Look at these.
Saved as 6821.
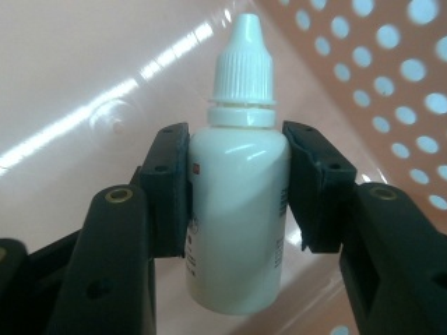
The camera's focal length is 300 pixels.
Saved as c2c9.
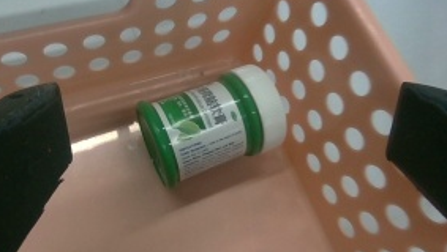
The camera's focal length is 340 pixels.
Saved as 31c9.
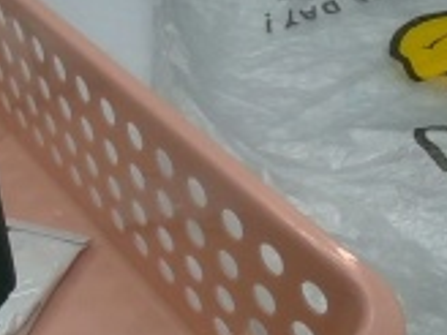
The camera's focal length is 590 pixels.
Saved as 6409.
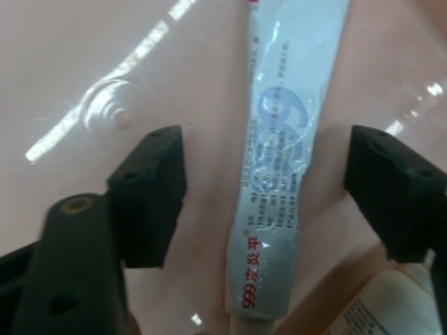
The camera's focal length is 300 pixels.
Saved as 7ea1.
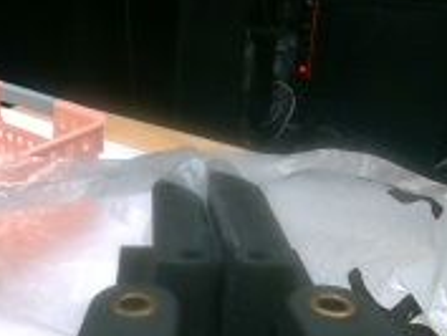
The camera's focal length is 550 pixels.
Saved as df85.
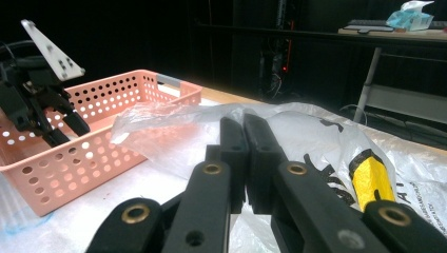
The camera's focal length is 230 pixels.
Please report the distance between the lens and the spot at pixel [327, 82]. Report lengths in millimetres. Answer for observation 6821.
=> 153mm
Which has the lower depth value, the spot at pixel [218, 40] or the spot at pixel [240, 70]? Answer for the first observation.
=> the spot at pixel [240, 70]
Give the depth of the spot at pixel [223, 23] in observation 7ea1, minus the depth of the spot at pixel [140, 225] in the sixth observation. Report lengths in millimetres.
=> 1536mm
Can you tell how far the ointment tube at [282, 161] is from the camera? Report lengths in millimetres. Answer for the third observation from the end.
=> 91mm
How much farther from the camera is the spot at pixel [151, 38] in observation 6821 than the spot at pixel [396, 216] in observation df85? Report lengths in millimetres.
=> 95mm
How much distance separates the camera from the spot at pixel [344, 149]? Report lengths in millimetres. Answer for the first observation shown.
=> 160mm
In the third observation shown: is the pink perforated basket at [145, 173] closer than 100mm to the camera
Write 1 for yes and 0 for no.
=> 0
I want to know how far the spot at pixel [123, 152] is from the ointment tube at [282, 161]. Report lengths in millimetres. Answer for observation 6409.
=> 56mm
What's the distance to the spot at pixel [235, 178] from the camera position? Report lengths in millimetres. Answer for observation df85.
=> 82mm
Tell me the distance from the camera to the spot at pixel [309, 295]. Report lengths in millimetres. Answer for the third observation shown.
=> 139mm
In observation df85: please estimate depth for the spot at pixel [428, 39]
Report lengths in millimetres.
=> 769mm
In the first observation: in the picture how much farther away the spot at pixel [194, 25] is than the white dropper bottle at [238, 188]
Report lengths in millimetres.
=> 65mm
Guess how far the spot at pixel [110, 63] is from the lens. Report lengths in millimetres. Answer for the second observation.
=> 152mm
